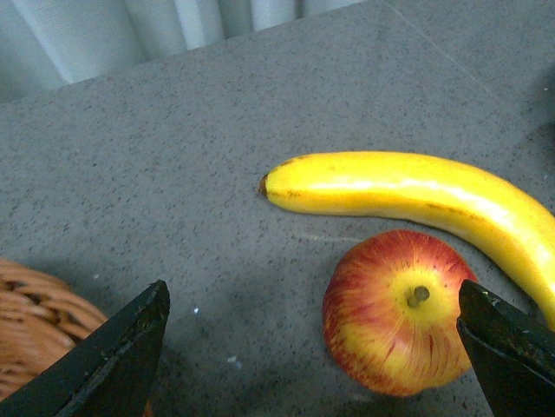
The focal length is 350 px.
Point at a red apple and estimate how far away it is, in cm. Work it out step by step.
Pixel: (399, 314)
Edges: (393, 395), (402, 230)
Apparent size = sqrt((402 - 393)**2 + (395 - 230)**2) = 165 px
Real size ~ 6.8 cm
Depth = focal length * real size / apparent size = 350 * 6.8 / 165 = 14.4 cm
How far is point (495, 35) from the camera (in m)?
0.34
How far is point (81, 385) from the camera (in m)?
0.06
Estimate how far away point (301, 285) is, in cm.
20.9
